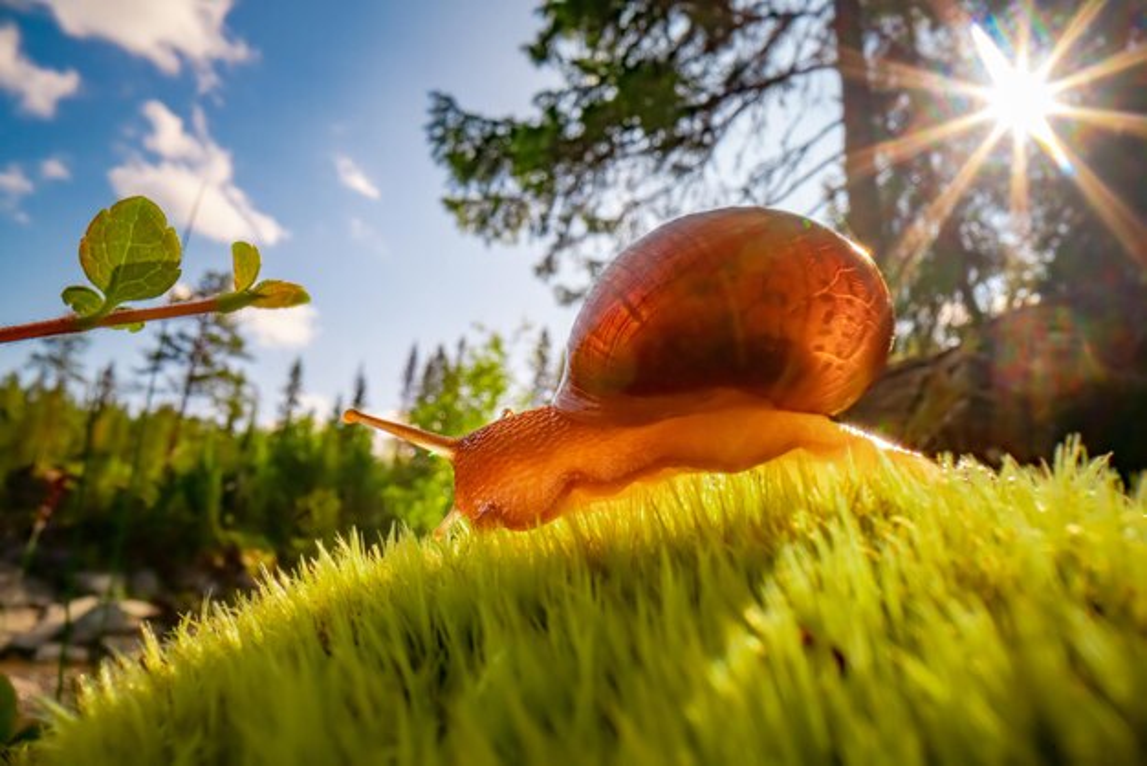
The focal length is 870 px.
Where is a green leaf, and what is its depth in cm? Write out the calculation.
Position in the image: (131, 251)
Endpoints: (131, 299), (132, 196)
Size in pixels = sqrt((132 - 131)**2 + (299 - 196)**2) = 103 px
Physical size ~ 1.0 cm
Distance = focal length * physical size / size in pixels = 870 * 1.0 / 103 = 8.4 cm
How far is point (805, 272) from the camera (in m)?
0.116
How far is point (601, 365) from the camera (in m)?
0.120
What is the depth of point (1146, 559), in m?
0.080
